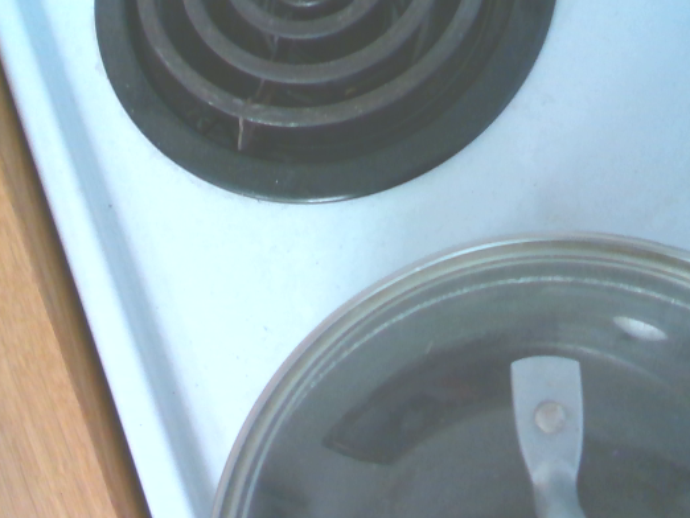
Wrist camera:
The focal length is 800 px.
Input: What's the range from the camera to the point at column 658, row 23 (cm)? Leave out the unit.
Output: 29.5
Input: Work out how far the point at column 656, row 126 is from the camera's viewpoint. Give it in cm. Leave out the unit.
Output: 28.9
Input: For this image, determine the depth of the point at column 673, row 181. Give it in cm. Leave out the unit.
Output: 28.5
